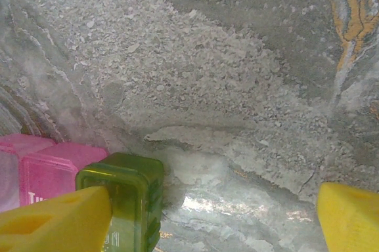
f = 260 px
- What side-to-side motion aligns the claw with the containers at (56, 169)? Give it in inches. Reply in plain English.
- That's 2.5 inches to the left.
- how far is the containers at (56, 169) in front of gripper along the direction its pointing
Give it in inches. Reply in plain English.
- Roughly 0.4 inches.
